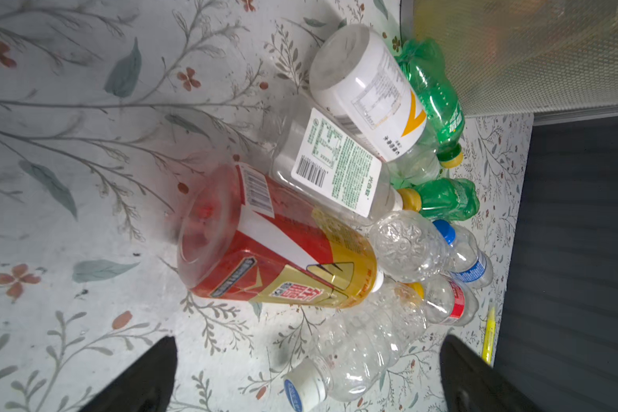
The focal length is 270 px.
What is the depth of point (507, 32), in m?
0.25
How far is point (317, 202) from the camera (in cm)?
21.0
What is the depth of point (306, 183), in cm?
19.7
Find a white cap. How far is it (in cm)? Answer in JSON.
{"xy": [309, 387], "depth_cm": 20.5}
